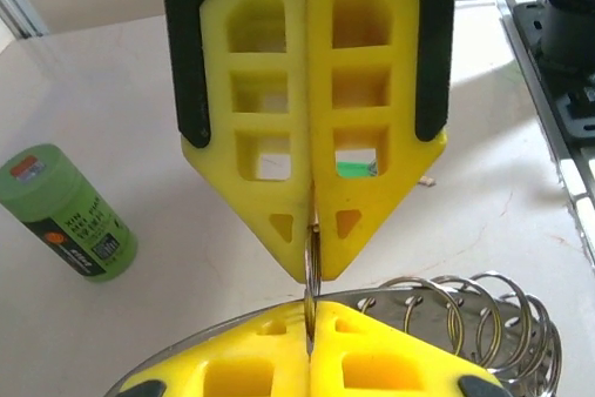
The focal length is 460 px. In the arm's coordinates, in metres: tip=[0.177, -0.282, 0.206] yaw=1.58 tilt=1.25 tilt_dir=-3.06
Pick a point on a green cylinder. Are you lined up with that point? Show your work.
Green cylinder: pixel (66, 212)
Where the gripper would land if it went straight down: below the image
Error right in the image ≈ -0.193 m
Error up in the image ≈ 0.152 m
Image right, in the arm's axes = (cos(yaw), sin(yaw)) = (cos(1.58), sin(1.58)) = (-0.009, 1.000)
Image up, in the arm's axes = (-sin(yaw), cos(yaw)) = (-1.000, -0.009)
Move = error right × image right + error up × image up = -0.193 × (-0.009, 1.000) + 0.152 × (-1.000, -0.009) = (-0.150, -0.194) m
Goal = tip + move = (0.177, -0.282) + (-0.150, -0.194) = (0.027, -0.476) m
Length of the move = √((-0.150)² + (-0.194)²) = 0.245 m
Lined up (within 0.02 m)? 0.245 ≥ 0.02, so no
